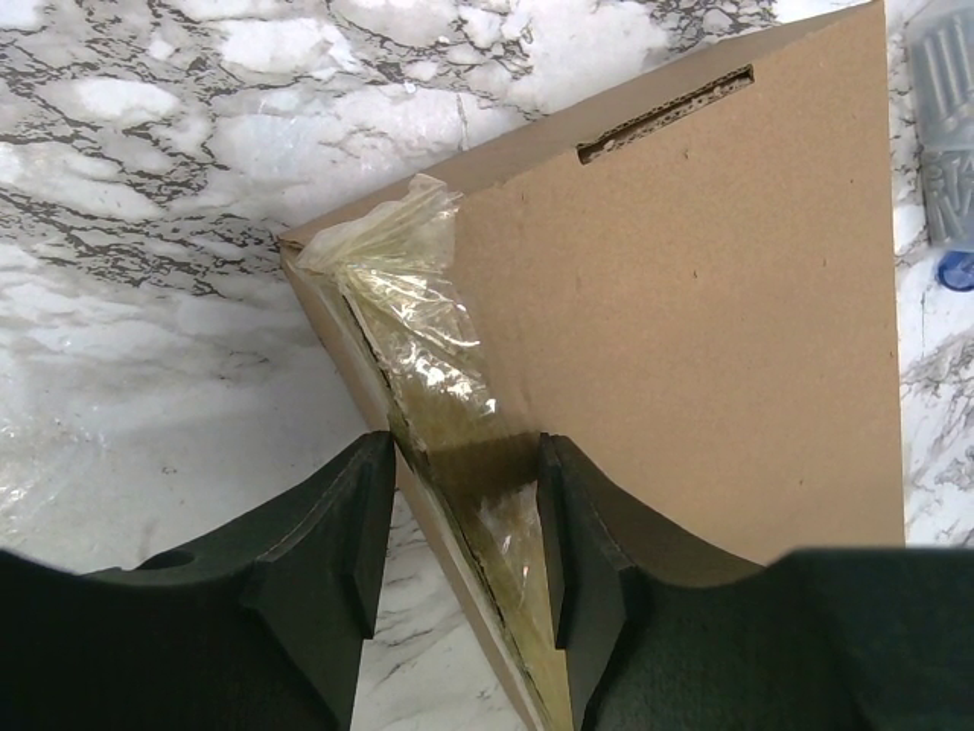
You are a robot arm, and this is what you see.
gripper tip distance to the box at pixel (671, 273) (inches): 2.8
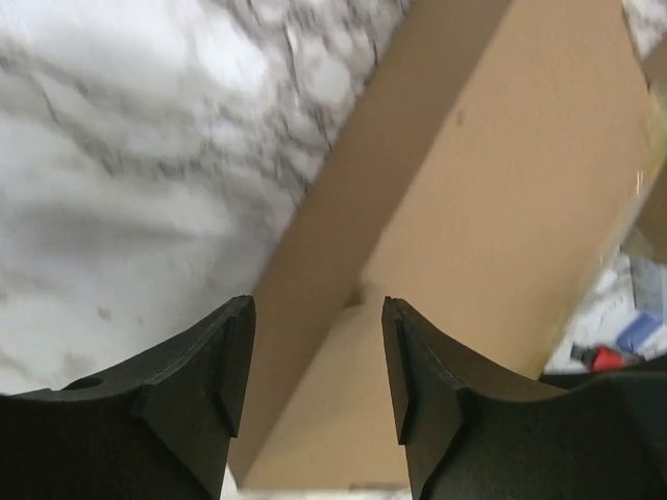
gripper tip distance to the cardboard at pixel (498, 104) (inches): 4.1
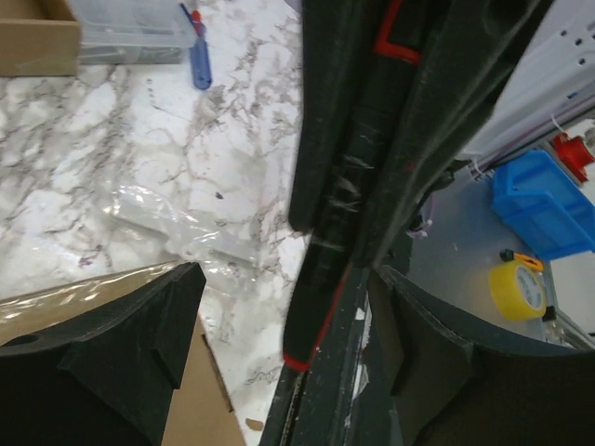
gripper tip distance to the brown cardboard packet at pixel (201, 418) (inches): 6.4
